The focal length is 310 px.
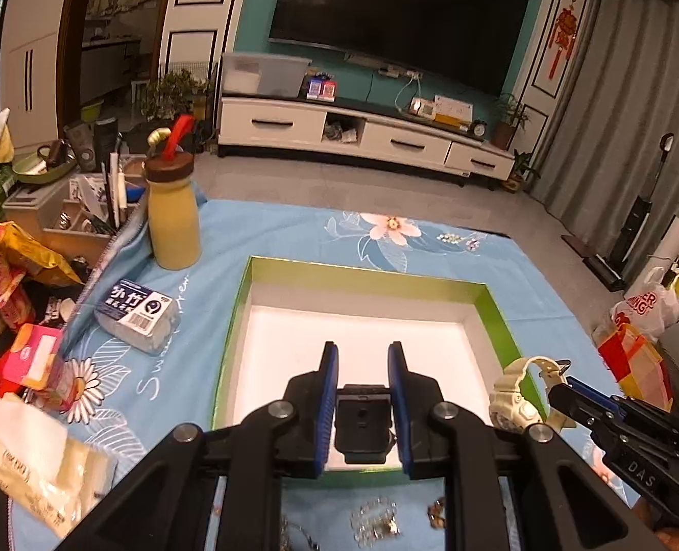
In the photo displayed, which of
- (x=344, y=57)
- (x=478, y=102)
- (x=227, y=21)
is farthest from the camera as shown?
(x=478, y=102)

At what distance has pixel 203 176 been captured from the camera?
4.889 feet

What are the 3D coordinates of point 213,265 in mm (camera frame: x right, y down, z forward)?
(-166, -13, 389)

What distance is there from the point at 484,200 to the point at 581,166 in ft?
3.18

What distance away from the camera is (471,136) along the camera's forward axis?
1899mm

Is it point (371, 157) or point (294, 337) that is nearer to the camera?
point (294, 337)

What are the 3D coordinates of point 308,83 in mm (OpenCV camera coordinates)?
(-197, -1116, 1578)

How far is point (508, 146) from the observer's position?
214.6 centimetres

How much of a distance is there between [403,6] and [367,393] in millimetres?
2174

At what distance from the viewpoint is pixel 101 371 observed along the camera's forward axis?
0.781 ft

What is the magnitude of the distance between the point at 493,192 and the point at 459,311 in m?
2.25

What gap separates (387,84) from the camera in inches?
71.33

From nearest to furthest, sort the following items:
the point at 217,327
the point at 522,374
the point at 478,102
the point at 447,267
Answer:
the point at 522,374, the point at 217,327, the point at 447,267, the point at 478,102

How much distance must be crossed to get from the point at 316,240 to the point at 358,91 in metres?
1.80

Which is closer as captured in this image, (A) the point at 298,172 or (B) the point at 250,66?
(B) the point at 250,66

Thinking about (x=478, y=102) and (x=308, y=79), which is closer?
(x=308, y=79)

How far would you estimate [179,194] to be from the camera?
0.32 m

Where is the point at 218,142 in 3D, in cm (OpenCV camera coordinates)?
(-70.9, -76.1, 160.7)

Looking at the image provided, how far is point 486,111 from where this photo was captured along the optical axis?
6.492ft

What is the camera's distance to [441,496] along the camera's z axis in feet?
0.72

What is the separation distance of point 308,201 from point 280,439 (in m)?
1.48

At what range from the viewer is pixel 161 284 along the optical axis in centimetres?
34.5

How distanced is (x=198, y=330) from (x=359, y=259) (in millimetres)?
254
